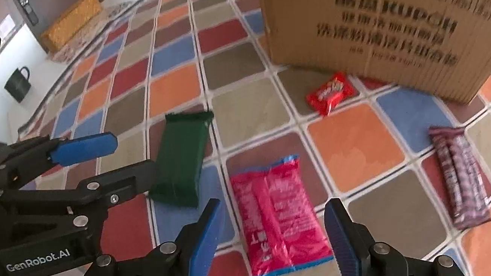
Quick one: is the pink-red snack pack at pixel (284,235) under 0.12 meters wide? Yes.
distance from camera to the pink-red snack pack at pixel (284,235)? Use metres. 0.143
